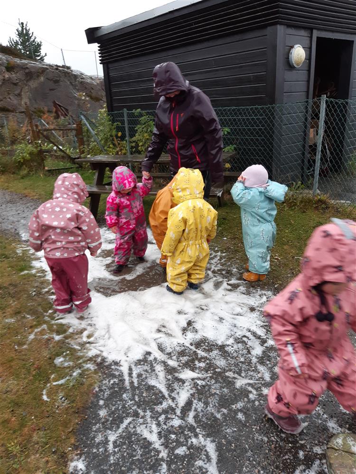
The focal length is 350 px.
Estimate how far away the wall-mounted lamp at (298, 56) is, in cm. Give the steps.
Opposite edges: (296, 44), (296, 68)
Actual size ≈ 38.3 cm
Size in the image = 68 - 44 = 24 px
Distance from the camera = focal length × actual size / size in the image = 350 × 38.3 / 24 = 558.5 cm
